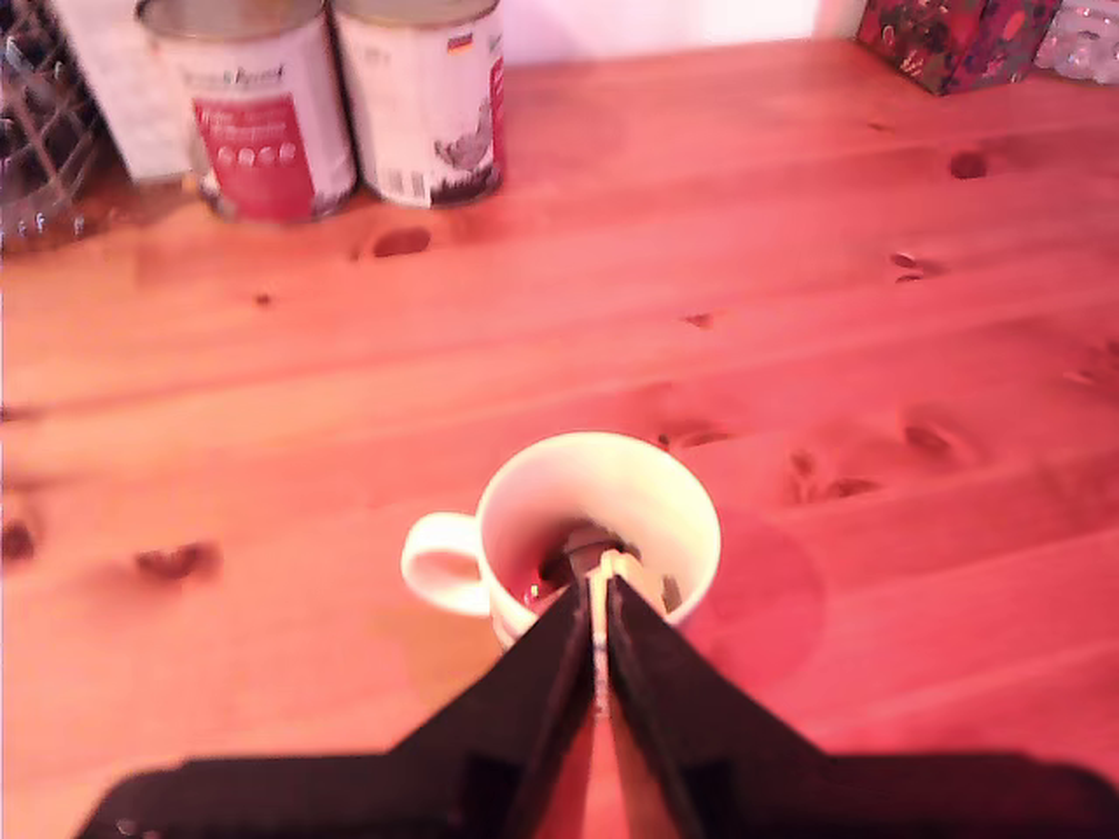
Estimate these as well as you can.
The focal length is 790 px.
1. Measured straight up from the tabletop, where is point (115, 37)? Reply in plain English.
Its height is 10.2 centimeters.
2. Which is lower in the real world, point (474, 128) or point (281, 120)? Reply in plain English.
It's point (474, 128).
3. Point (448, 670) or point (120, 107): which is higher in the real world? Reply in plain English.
It's point (120, 107).
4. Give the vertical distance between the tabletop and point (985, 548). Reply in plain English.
Its height is 0.0 centimeters.
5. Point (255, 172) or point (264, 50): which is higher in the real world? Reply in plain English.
It's point (264, 50).
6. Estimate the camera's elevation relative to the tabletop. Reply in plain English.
It's 30.3 centimeters up.
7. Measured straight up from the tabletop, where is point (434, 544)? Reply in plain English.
It's 6.9 centimeters up.
